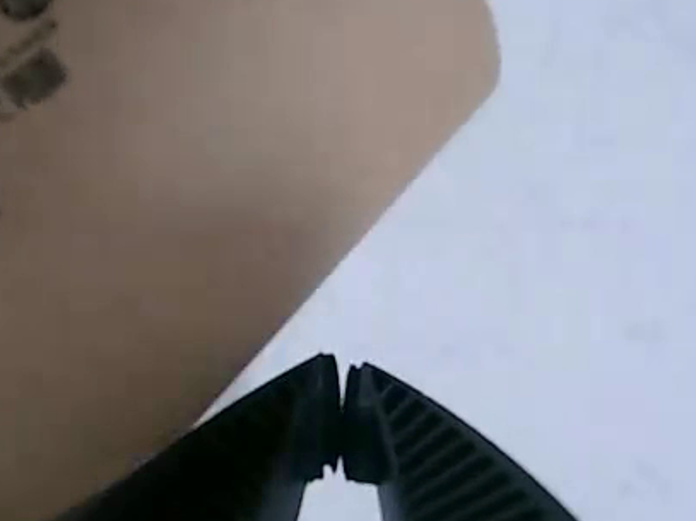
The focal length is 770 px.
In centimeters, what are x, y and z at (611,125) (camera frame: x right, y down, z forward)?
(5.2, -2.7, 15.4)

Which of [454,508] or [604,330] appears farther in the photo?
[604,330]

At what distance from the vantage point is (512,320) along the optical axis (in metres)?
0.163

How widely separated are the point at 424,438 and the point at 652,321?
0.084 metres

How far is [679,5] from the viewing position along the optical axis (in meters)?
0.149

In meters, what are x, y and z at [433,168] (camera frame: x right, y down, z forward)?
(0.016, -0.018, 0.148)

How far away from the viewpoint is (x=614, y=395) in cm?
17.5

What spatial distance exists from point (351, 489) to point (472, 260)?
56 millimetres

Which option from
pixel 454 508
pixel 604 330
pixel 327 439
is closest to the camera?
pixel 454 508

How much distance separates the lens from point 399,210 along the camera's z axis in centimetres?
15.0

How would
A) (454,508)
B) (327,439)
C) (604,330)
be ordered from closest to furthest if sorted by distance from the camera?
(454,508) → (327,439) → (604,330)

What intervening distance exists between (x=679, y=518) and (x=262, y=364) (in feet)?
0.377

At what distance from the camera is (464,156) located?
0.149 meters

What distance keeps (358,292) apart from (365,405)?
0.121 ft

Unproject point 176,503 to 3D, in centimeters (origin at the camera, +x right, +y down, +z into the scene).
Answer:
(-2.1, 3.0, 9.7)

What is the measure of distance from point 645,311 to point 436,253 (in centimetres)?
5.2

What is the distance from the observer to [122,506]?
9.6cm

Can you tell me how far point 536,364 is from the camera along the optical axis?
168mm

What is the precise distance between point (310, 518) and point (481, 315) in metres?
0.057

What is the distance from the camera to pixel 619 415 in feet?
0.581

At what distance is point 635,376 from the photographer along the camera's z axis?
175 millimetres

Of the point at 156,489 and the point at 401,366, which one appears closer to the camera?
the point at 156,489

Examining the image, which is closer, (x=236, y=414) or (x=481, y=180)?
(x=236, y=414)
